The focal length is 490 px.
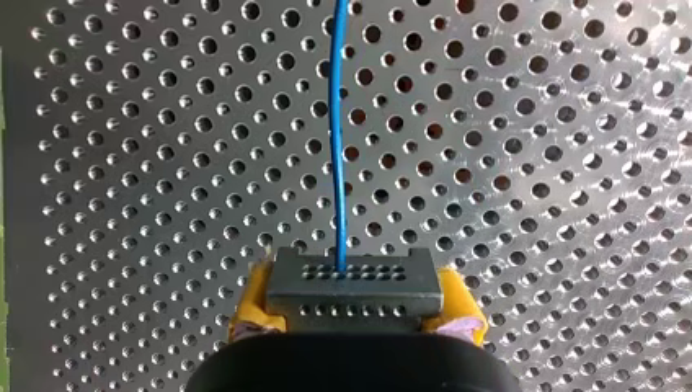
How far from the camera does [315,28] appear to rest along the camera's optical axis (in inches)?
9.44

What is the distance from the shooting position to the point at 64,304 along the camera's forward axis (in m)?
0.315

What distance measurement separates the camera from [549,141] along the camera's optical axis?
24.7 cm

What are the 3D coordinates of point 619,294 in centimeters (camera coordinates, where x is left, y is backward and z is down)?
(-15.0, -27.3, 4.7)

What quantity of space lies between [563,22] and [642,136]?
2.73 inches

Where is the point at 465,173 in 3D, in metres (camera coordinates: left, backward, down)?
(-0.063, -0.261, -0.019)

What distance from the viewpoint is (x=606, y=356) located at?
0.288m

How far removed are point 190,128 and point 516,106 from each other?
169 mm

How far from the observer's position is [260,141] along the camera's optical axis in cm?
26.3

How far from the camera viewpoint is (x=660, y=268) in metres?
0.265

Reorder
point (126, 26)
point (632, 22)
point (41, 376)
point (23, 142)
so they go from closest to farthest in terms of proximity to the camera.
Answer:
point (632, 22), point (126, 26), point (23, 142), point (41, 376)

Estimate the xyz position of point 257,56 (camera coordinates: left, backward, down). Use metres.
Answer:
(0.046, -0.247, -0.077)

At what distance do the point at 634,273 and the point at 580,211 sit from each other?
0.048 m

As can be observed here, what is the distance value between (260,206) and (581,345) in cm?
20.2

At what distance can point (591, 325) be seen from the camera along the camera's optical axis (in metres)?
0.282

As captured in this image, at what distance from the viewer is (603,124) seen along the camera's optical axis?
0.245 metres

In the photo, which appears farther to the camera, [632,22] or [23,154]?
[23,154]

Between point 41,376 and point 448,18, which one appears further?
point 41,376

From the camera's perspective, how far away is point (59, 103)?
0.876 ft

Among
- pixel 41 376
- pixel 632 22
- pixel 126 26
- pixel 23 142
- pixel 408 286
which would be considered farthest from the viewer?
pixel 41 376

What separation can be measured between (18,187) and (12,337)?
4.41 inches

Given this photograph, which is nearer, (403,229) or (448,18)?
(448,18)

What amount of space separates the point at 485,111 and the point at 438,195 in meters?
0.049
